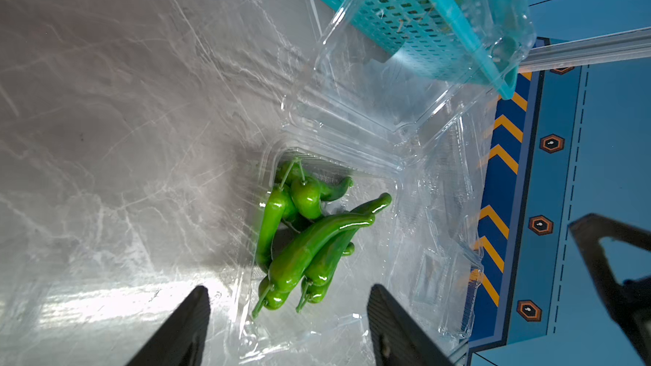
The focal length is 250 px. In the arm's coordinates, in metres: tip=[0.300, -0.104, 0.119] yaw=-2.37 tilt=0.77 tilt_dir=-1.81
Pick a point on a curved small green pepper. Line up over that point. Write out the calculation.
Curved small green pepper: at (290, 264)
Spot straight below the gripper: (197, 224)
Offset right in the image ≈ 0.054 m
Offset up in the image ≈ -0.032 m
Image right, in the arm's axes = (cos(yaw), sin(yaw)) = (cos(-2.37), sin(-2.37)) = (-0.717, -0.697)
Image up, in the arm's axes = (-sin(yaw), cos(yaw)) = (0.697, -0.717)
Move = offset right * image right + offset up * image up = 0.054 * (-0.717, -0.697) + (-0.032) * (0.697, -0.717) = (-0.061, -0.015) m
Target = tip + move = (0.300, -0.104) + (-0.061, -0.015) = (0.239, -0.119) m
Distance to move = sqrt((-0.061)^2 + (-0.015)^2) = 0.063 m
Already lined up (within 0.02 m)? 0.063 >= 0.02, so no
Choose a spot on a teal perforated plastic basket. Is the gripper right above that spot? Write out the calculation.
Teal perforated plastic basket: at (412, 18)
Spot straight below the gripper: (197, 224)
Offset right in the image ≈ 0.149 m
Offset up in the image ≈ 0.146 m
Image right, in the arm's axes = (cos(yaw), sin(yaw)) = (cos(-2.37), sin(-2.37)) = (-0.717, -0.697)
Image up, in the arm's axes = (-sin(yaw), cos(yaw)) = (0.697, -0.717)
Move = offset right * image right + offset up * image up = 0.149 * (-0.717, -0.697) + 0.146 * (0.697, -0.717) = (-0.005, -0.209) m
Target = tip + move = (0.300, -0.104) + (-0.005, -0.209) = (0.295, -0.313) m
Distance to move = sqrt((-0.005)^2 + (-0.209)^2) = 0.209 m
Lined up (within 0.02 m)? 0.209 >= 0.02, so no
